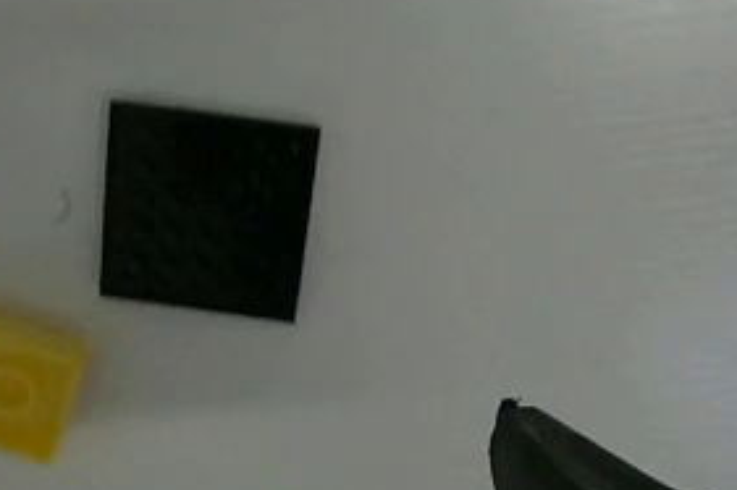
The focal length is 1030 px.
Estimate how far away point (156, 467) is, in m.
0.27
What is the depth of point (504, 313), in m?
0.24
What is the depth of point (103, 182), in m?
0.24
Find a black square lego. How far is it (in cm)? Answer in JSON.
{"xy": [211, 208], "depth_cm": 24.0}
